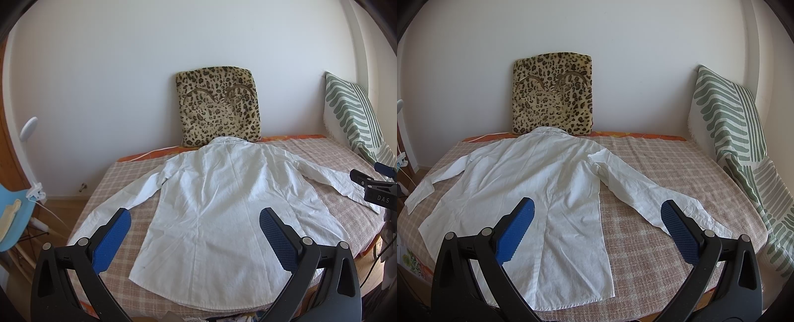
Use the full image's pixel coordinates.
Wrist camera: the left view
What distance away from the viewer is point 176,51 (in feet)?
1.763

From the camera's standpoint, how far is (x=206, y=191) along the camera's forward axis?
395 millimetres

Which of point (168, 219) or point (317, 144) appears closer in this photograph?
point (168, 219)

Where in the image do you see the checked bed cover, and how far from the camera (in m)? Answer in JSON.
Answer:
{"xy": [124, 178], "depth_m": 0.527}

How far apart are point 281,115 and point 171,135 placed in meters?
0.590

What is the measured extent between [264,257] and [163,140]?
66.3 centimetres

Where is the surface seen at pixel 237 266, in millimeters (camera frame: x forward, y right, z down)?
(220, 73, 179)

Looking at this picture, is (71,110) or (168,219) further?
(71,110)

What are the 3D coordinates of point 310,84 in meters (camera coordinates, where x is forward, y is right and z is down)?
(0.598, 0.656, -0.464)

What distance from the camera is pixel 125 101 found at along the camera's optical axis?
0.637 m

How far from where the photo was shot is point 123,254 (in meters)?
0.265

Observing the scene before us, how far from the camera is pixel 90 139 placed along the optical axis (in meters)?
0.717

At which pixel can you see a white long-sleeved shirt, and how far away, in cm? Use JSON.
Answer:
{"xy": [213, 198], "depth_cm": 37.3}

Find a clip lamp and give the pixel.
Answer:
(29, 128)

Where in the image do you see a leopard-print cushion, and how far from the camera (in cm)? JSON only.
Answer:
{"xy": [218, 109], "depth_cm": 63.0}

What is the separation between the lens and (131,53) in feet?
1.718

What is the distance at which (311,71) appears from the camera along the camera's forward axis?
560mm

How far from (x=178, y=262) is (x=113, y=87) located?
2.509 ft

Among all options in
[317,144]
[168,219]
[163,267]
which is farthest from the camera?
[317,144]

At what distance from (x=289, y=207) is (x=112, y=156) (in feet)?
2.796

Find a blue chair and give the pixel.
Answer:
(25, 210)

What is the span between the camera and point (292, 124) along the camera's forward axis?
2.344ft
